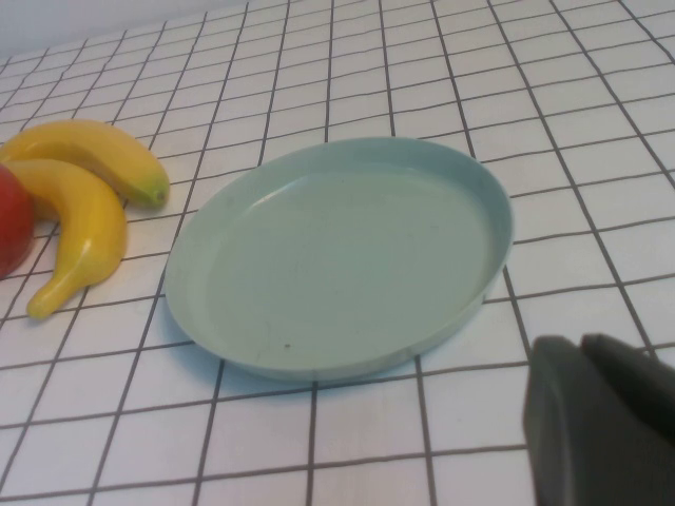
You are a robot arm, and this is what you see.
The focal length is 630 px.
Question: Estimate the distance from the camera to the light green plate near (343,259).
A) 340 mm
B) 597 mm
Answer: A

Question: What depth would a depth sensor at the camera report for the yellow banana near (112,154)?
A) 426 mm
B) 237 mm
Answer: A

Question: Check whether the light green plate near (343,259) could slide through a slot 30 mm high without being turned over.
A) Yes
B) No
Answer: A

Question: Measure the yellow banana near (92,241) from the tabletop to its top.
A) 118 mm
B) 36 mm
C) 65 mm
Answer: B

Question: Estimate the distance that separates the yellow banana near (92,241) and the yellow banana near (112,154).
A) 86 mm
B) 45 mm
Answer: A

